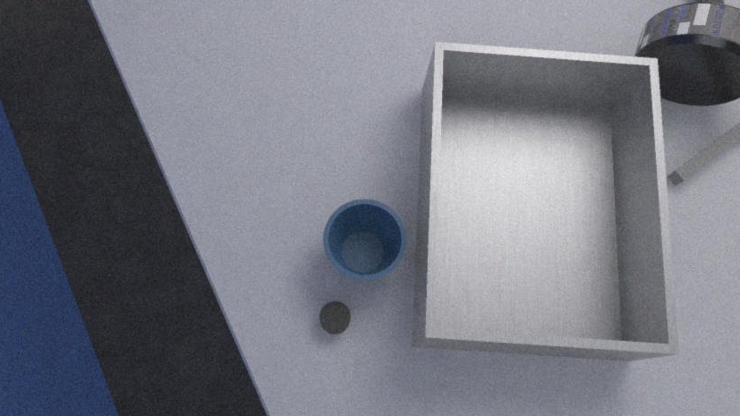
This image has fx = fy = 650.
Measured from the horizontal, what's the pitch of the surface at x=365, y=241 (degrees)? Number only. 0
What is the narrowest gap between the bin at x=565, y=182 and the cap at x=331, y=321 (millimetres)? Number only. 44
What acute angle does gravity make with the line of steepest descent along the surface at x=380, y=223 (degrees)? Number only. 15
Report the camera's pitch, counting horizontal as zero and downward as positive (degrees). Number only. 73
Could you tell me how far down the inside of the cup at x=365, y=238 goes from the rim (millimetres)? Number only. 37
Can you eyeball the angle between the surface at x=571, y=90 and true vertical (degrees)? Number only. 0
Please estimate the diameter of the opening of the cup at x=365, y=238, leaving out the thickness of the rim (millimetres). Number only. 48
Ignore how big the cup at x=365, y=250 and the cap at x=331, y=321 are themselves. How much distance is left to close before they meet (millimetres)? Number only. 19
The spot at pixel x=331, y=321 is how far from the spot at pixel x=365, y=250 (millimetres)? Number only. 57
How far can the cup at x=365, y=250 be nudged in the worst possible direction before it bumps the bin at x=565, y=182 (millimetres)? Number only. 11
